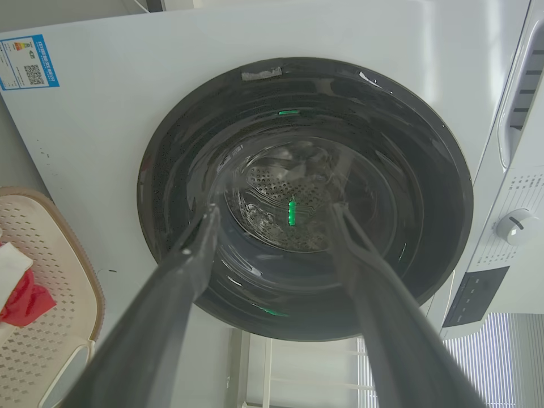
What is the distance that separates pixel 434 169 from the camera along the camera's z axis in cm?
34.6

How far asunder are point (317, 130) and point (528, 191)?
14.02 inches

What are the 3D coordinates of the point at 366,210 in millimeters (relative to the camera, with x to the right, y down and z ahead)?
(153, 10, 446)

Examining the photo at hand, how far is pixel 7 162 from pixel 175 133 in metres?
0.320

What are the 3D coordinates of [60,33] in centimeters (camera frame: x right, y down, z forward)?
(-28.6, -23.1, 36.1)

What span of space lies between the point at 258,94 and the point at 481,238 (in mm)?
441

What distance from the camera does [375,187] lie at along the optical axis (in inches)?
15.92

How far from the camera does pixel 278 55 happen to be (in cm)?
32.9

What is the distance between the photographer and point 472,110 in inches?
13.31

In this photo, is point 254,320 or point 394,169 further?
point 254,320

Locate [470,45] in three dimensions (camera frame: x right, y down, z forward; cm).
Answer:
(22.7, -18.1, 29.7)

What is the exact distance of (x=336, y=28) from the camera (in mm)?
307

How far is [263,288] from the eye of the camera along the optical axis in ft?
1.745

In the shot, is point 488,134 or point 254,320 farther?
point 254,320

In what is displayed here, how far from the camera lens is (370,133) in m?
0.338

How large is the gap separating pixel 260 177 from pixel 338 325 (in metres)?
0.298

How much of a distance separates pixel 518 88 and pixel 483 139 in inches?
2.86

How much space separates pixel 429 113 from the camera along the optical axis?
1.044 ft

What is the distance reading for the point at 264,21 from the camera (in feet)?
1.035

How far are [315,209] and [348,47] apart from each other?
0.258m
